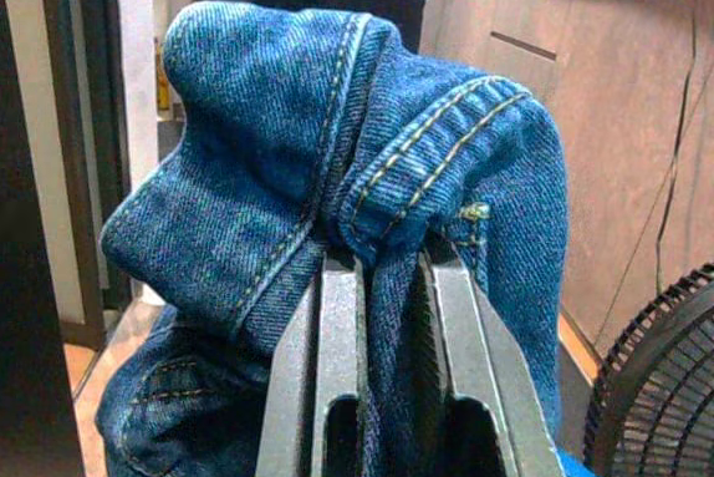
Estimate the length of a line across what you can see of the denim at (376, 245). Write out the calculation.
Actual span ≈ 9.4 cm
Opposite edges: (101, 240), (563, 249)
Span in the image = √((563 - 101)² + (249 - 240)²) = 462 px
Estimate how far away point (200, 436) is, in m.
0.106
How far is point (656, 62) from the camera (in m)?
0.888
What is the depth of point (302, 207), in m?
0.100
